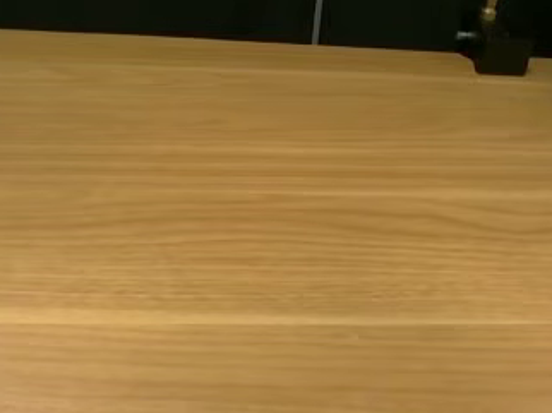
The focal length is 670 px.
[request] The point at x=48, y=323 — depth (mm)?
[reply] Maybe 300 millimeters.
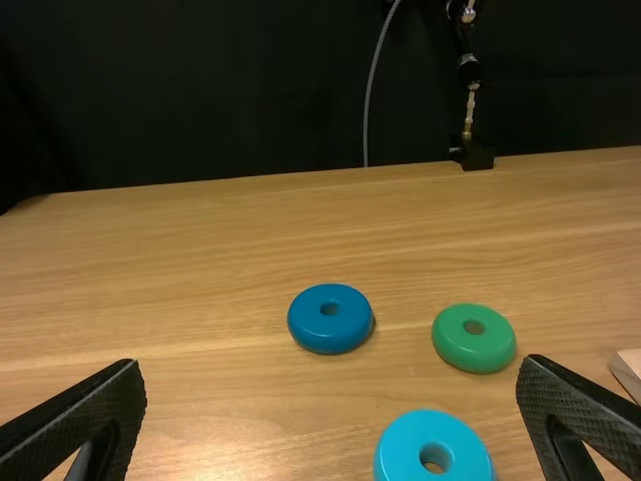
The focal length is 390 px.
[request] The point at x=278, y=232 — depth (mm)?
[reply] Maybe 452 millimeters.
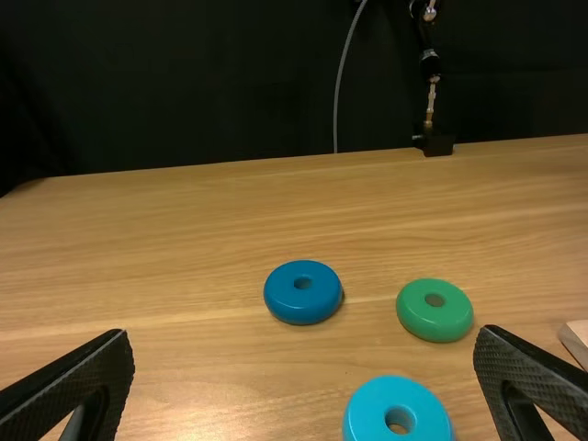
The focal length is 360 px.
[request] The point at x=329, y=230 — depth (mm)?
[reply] Maybe 411 millimeters.
